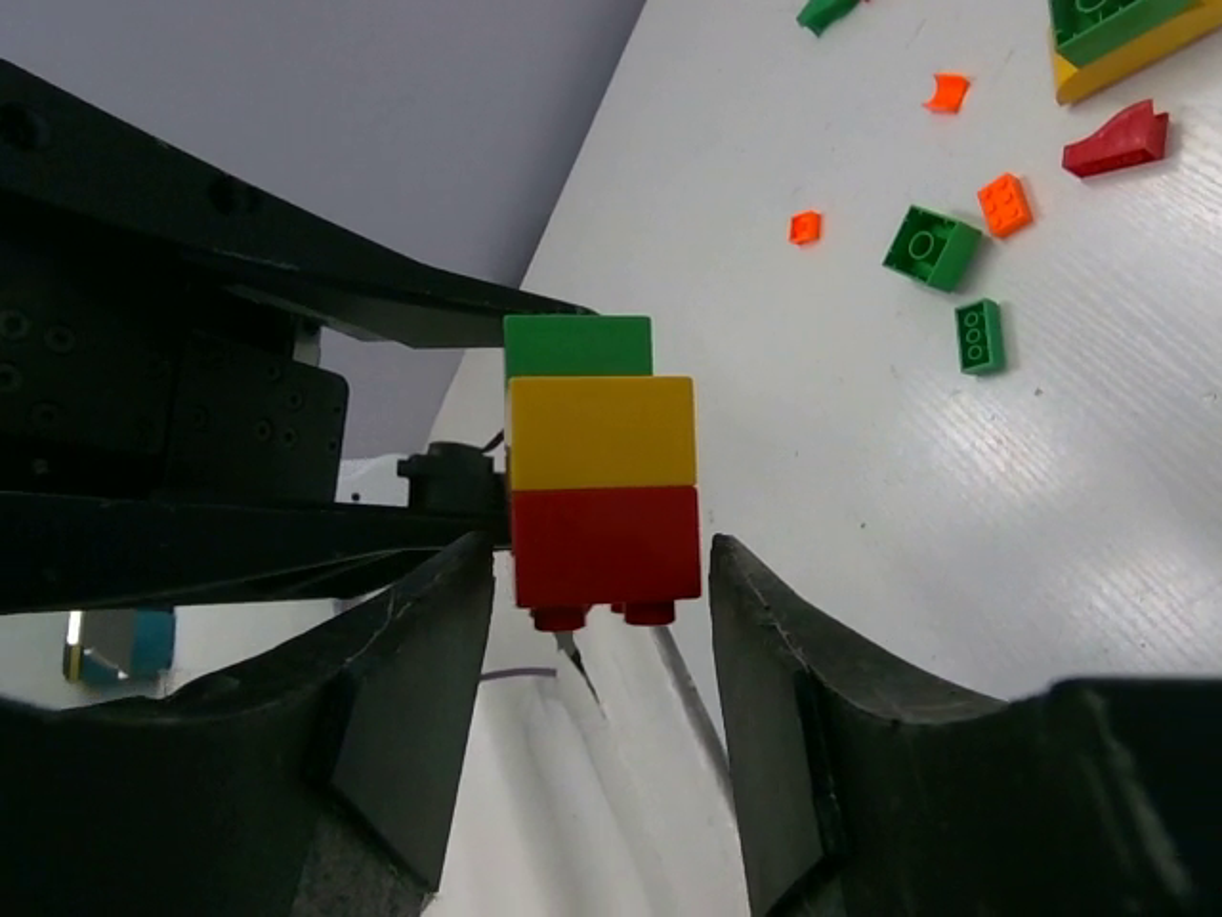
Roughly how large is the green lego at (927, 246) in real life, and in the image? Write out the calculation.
Physical size ≈ 3.7 cm
Edges: (898, 233), (968, 264)
Apparent size = √((968 − 898)² + (264 − 233)²) = 77 px
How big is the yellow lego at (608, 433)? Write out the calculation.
Physical size ≈ 3.2 cm
Edges: (508, 433), (694, 433)
Apparent size = 694 − 508 = 186 px
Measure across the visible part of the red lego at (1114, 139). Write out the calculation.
Physical size ≈ 1.9 cm
Edges: (1110, 121), (1122, 167)
Apparent size = √((1122 − 1110)² + (167 − 121)²) = 48 px
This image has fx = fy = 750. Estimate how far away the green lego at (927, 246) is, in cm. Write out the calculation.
Distance = focal length × physical size ÷ apparent size = 750 × 3.7 ÷ 77 = 36.0 cm
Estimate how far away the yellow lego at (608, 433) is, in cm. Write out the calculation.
Distance = focal length × physical size ÷ apparent size = 750 × 3.2 ÷ 186 = 12.9 cm
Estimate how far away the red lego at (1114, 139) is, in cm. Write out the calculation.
Distance = focal length × physical size ÷ apparent size = 750 × 1.9 ÷ 48 = 29.7 cm
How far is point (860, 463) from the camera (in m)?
0.402
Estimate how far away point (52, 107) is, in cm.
12.7
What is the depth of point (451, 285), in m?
0.158
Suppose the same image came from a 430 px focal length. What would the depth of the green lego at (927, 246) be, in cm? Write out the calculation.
Distance = focal length × physical size ÷ apparent size = 430 × 3.7 ÷ 77 = 20.7 cm
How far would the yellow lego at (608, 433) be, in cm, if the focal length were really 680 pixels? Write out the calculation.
Distance = focal length × physical size ÷ apparent size = 680 × 3.2 ÷ 186 = 11.7 cm
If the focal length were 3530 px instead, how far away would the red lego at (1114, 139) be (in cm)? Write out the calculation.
Distance = focal length × physical size ÷ apparent size = 3530 × 1.9 ÷ 48 = 139.7 cm
